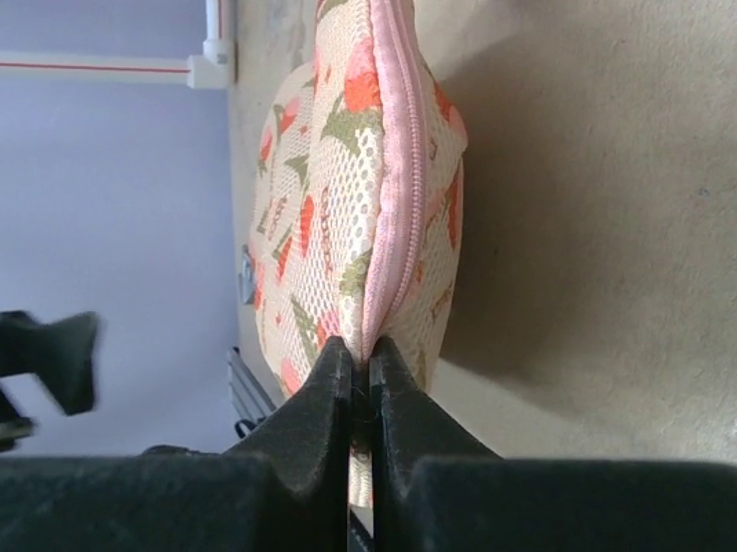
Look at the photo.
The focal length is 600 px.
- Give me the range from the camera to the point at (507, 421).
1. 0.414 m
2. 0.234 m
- 2
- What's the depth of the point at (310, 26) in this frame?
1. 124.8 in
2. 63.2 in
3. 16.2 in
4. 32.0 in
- 3
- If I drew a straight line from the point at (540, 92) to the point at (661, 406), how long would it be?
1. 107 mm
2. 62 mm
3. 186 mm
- 1
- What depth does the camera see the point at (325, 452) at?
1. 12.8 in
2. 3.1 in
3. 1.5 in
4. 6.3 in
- 2
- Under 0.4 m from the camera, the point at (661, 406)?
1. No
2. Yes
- 2
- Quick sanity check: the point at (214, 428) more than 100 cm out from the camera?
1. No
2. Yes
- 1
